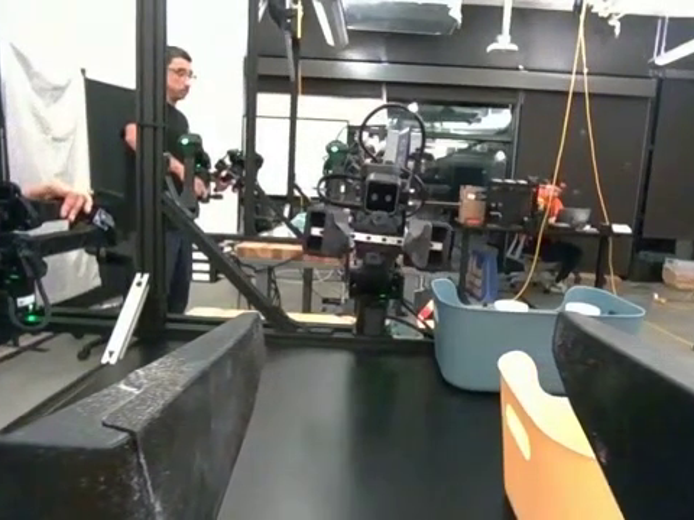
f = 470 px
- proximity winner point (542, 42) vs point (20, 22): Point (20, 22).
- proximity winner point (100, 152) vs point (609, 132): Point (100, 152).
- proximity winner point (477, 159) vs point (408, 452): Point (408, 452).
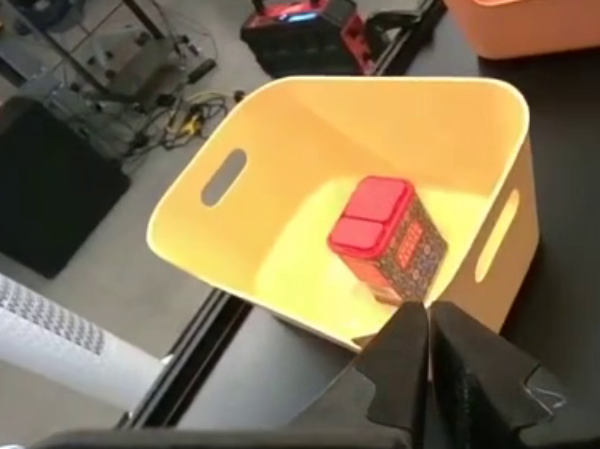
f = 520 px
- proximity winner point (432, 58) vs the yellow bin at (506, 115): The yellow bin at (506, 115).
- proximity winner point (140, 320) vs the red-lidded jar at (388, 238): The red-lidded jar at (388, 238).
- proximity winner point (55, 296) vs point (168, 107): Point (55, 296).
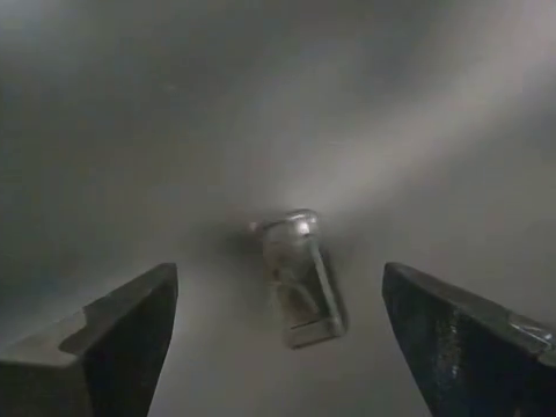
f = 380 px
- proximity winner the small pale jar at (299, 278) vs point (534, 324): Point (534, 324).
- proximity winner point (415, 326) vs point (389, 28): Point (415, 326).
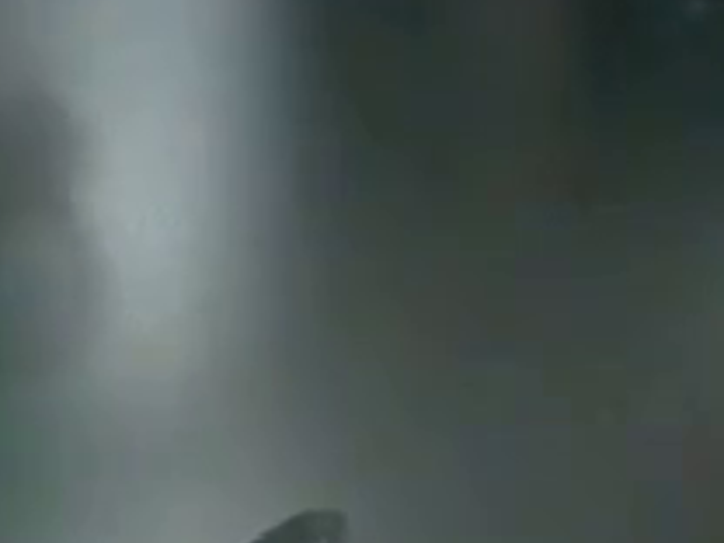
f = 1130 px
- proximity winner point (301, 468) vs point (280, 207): Point (301, 468).
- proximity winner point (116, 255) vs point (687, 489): Point (687, 489).
